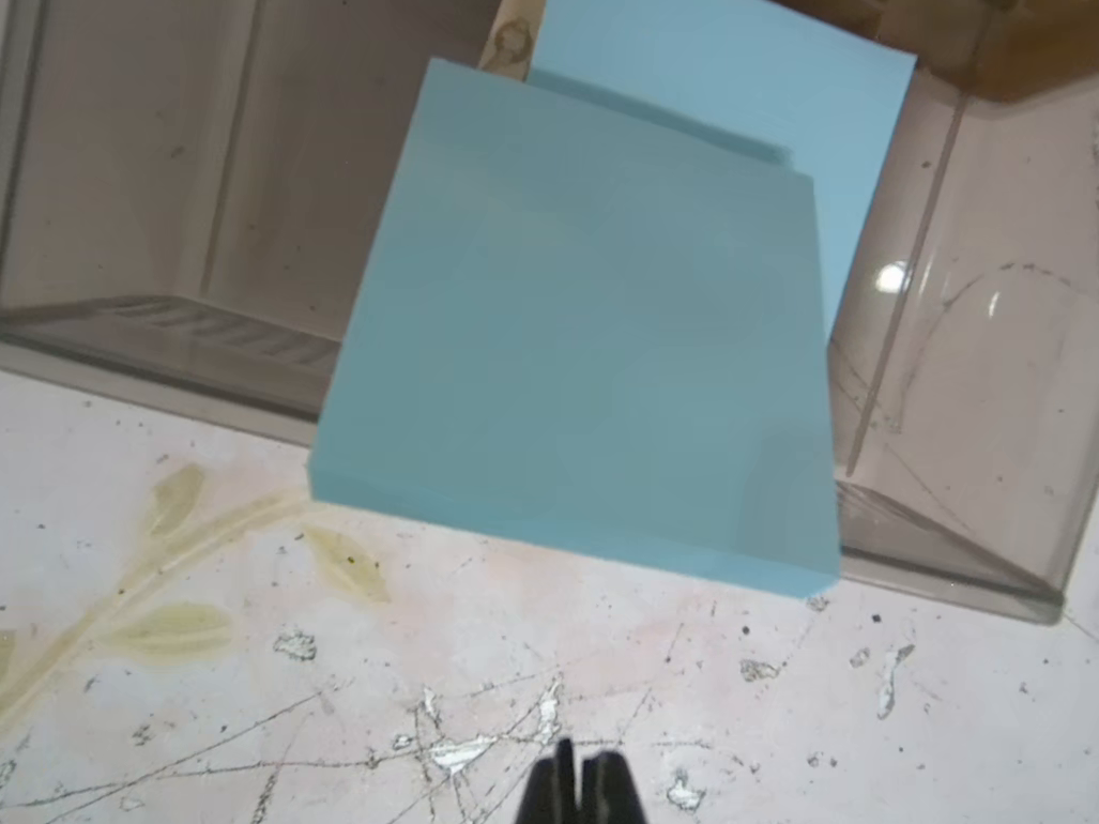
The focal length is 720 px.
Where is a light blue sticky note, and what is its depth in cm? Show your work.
Pixel: (580, 393)
Opposite edges: (364, 277), (826, 371)
Apparent size = sqrt((826 - 364)^2 + (371 - 277)^2) = 471 px
Actual size: about 7.5 cm
Distance = focal length * actual size / apparent size = 720 * 7.5 / 471 = 11.5 cm
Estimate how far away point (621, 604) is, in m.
0.193
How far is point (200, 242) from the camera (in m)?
0.169
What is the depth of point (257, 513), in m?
0.176
